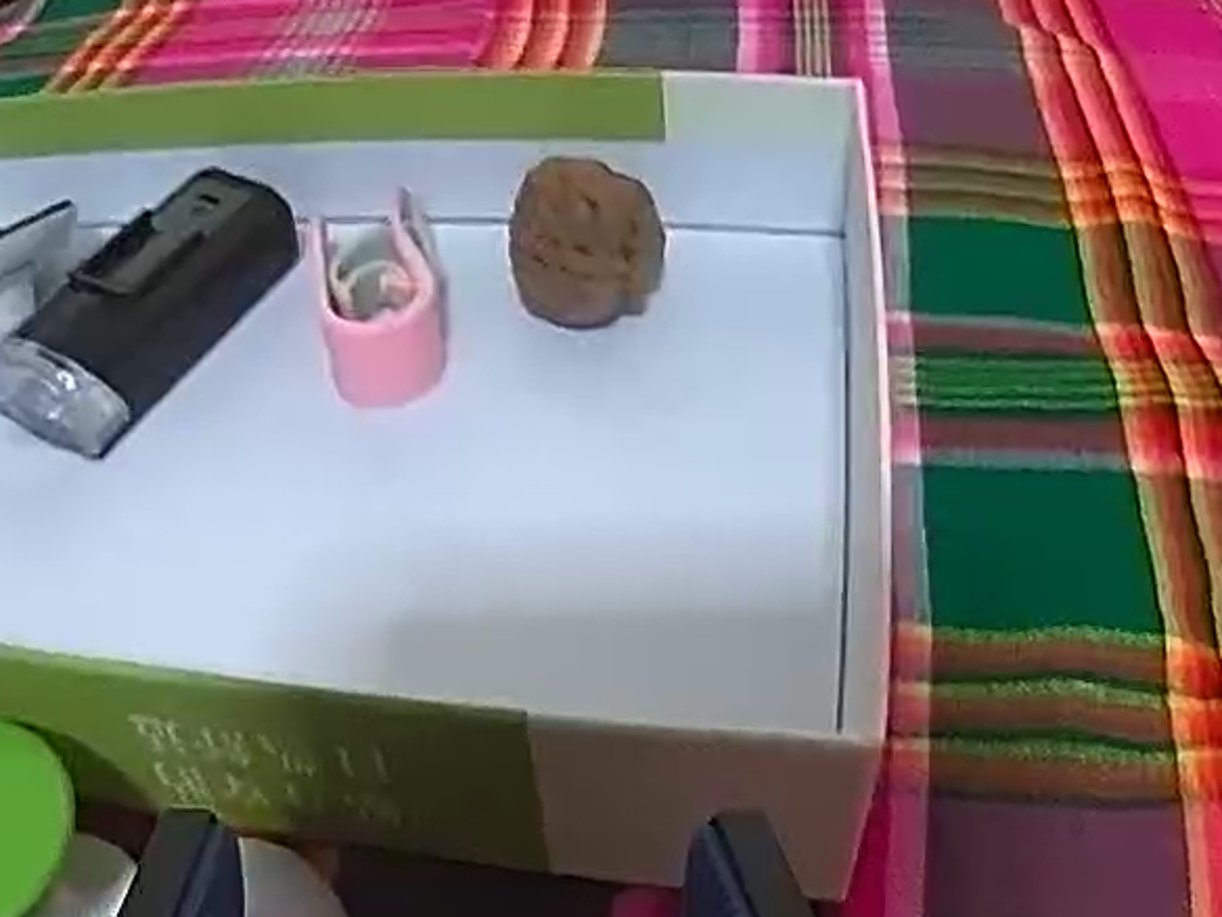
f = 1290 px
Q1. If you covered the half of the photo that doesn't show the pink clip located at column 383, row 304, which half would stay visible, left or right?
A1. left

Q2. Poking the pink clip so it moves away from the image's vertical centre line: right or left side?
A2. right

